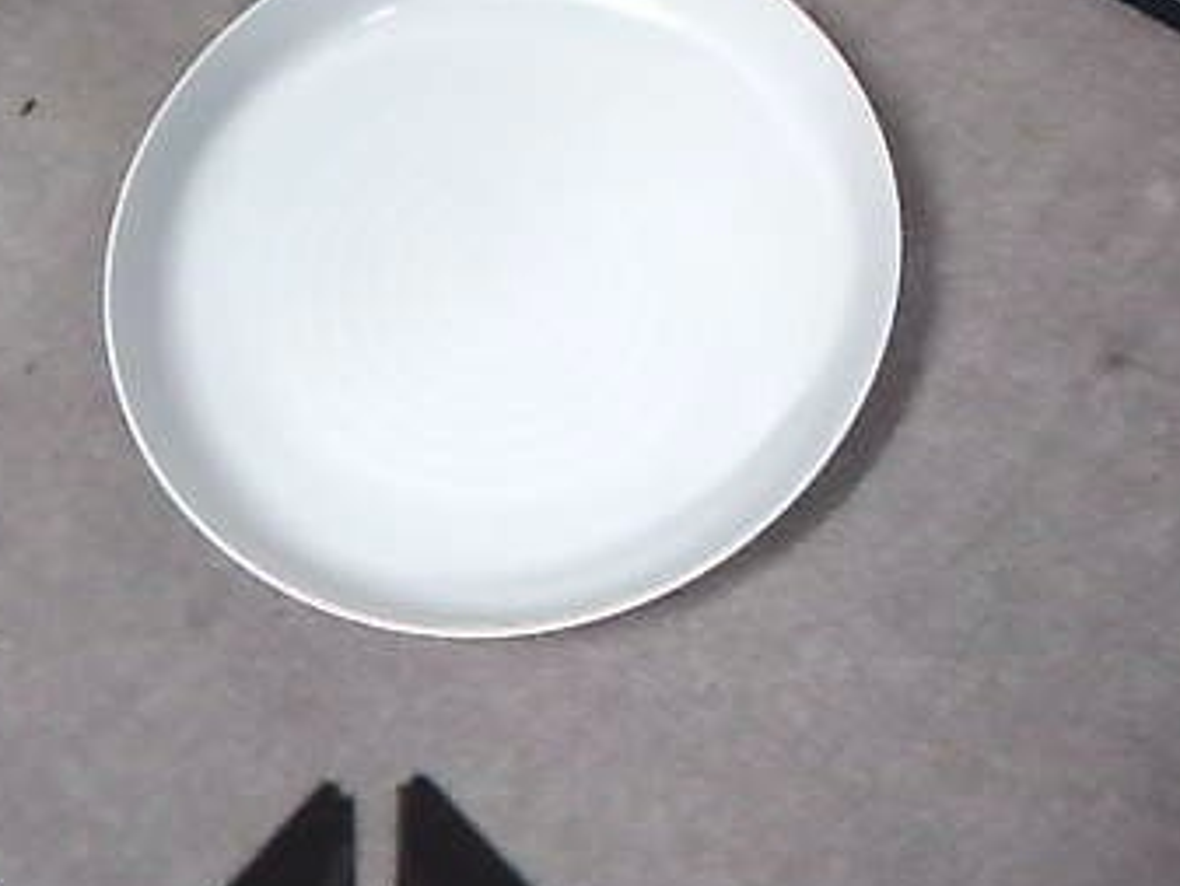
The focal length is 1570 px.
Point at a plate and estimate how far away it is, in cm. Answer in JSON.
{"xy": [505, 239], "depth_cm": 38.3}
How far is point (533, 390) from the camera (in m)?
0.370
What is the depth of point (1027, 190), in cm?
36.3
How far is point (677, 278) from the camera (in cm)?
37.1
